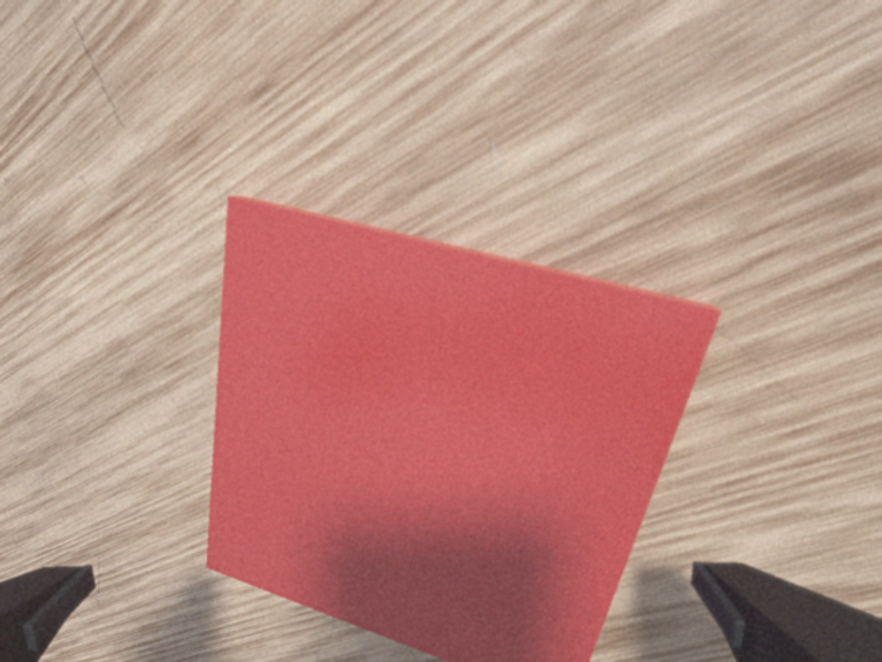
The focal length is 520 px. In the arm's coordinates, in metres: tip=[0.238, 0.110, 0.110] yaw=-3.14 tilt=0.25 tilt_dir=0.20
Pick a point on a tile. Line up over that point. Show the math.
Tile: at (437, 432)
Where the gripper would land: (436, 481)
Error right in the picture ~ 0.000 m
Error up in the picture ~ 0.013 m
Picture right, in the arm's axes = (cos(yaw), sin(yaw)) = (cos(-3.14), sin(-3.14)) = (-1.000, -0.002)
Picture up, in the arm's axes = (-sin(yaw), cos(yaw)) = (0.002, -1.000)
Move = error right * picture right + error up * picture up = 0.000 * (-1.000, -0.002) + 0.013 * (0.002, -1.000) = (0.000, -0.013) m
New position = tip + move = (0.238, 0.110) + (0.000, -0.013) = (0.238, 0.097) m
Length of the move = sqrt(0.000**2 + (-0.013)**2) = 0.013 m
Lined up already (within 0.02 m)? 0.013 < 0.02, so yes
